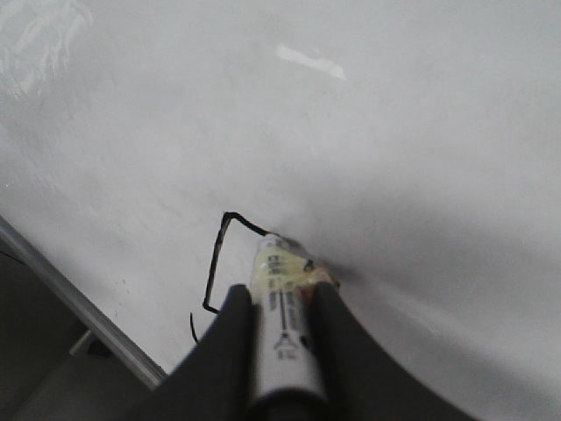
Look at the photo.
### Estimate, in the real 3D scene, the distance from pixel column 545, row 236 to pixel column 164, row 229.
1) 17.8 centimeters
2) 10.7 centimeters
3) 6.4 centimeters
1)

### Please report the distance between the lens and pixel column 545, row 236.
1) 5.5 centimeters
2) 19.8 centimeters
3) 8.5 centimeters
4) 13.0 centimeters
4)

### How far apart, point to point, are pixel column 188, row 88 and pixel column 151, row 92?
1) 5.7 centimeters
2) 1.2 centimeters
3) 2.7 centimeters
3)

